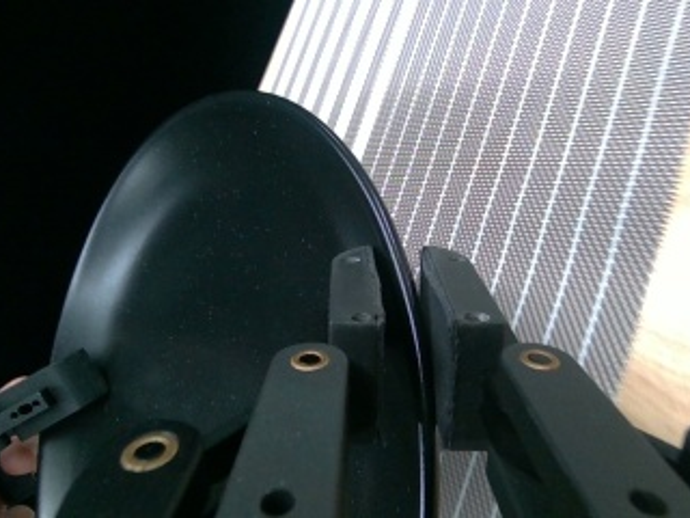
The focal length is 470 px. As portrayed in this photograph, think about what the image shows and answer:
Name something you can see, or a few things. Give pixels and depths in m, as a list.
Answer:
- mat (553, 141): 0.178 m
- plate (229, 240): 0.183 m

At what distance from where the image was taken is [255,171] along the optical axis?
0.176 meters

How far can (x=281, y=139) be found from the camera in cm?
16.4

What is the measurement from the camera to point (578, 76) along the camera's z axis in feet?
0.585

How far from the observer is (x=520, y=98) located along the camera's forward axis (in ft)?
0.639

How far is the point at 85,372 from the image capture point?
8.14 inches

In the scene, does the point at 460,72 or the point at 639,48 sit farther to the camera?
the point at 460,72

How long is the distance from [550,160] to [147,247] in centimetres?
17.3

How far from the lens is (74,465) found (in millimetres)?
209

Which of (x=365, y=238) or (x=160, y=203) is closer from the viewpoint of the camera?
(x=365, y=238)

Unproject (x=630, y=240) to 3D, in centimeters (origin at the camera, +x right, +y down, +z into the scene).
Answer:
(9.2, -0.6, 14.7)

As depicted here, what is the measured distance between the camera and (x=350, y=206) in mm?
131

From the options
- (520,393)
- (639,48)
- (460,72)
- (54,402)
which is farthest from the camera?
(460,72)

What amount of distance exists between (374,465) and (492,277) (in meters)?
0.104

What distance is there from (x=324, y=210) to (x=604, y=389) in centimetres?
10.2

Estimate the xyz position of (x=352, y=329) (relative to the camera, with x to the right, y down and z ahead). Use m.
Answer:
(0.001, 0.011, 0.074)

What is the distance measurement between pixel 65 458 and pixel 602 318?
22.6cm

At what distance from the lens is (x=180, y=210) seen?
20.3 cm
